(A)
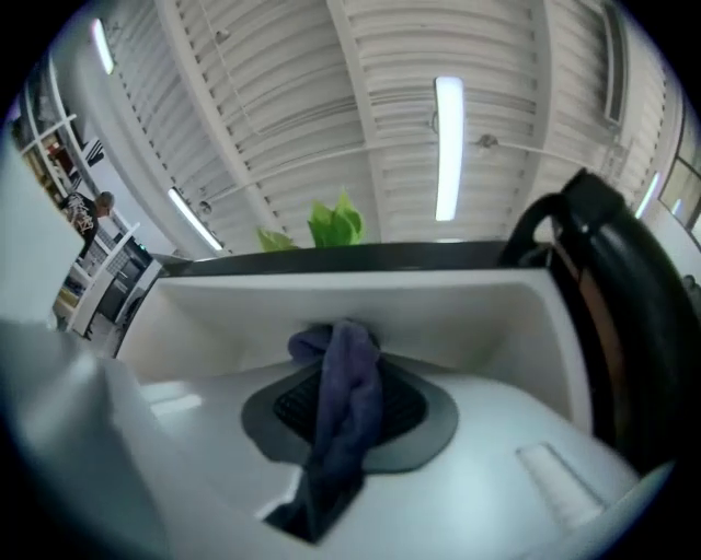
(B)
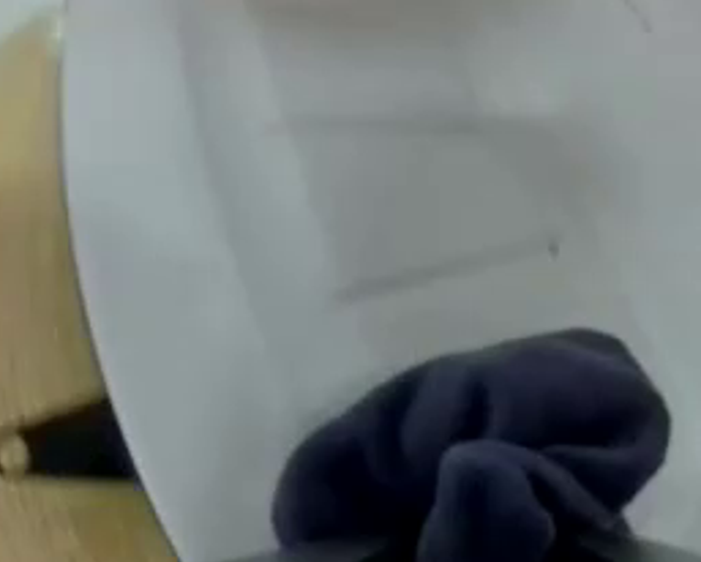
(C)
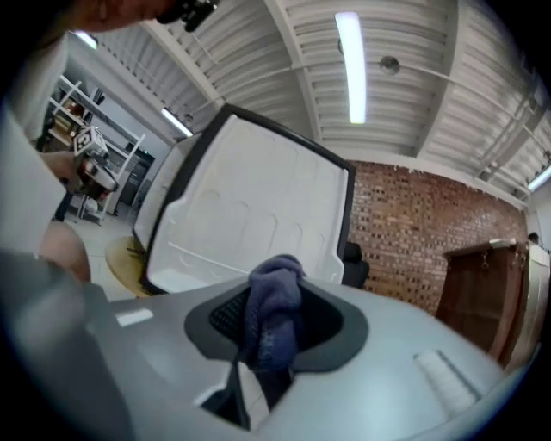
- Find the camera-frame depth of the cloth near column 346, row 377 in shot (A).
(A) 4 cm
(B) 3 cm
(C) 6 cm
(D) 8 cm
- D
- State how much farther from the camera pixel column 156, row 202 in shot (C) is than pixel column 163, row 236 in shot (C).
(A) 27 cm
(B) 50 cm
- A
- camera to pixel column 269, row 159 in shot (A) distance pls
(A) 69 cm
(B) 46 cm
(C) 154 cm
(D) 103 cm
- C
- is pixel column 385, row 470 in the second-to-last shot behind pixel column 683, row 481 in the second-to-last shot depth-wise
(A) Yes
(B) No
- B
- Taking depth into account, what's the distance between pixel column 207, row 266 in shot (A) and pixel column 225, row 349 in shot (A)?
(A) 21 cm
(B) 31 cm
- A
